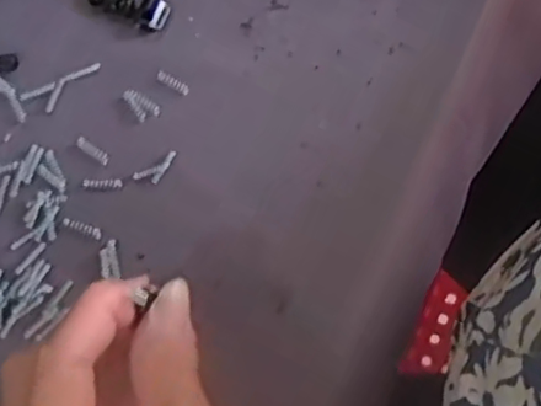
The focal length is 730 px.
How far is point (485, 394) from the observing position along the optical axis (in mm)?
330

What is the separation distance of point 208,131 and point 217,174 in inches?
0.82

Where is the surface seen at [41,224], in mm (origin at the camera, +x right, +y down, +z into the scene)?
(-94, 8, 326)

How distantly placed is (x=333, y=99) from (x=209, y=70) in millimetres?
59

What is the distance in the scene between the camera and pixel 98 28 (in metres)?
0.350

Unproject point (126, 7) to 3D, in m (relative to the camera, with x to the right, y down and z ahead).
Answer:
(-0.066, -0.092, 0.352)

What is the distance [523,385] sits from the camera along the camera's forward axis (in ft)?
1.012

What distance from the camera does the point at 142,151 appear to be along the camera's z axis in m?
0.332

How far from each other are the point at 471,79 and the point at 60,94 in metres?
0.189

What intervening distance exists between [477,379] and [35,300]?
196 mm

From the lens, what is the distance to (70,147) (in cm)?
33.6

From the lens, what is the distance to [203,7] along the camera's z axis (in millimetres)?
349

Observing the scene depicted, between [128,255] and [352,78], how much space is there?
0.124 metres

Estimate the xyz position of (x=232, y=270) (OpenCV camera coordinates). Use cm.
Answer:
(-1.4, 2.7, 31.0)

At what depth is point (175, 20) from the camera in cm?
34.8

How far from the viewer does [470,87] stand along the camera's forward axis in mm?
340

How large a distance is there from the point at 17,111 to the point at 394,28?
0.173 m

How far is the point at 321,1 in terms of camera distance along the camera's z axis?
345 mm
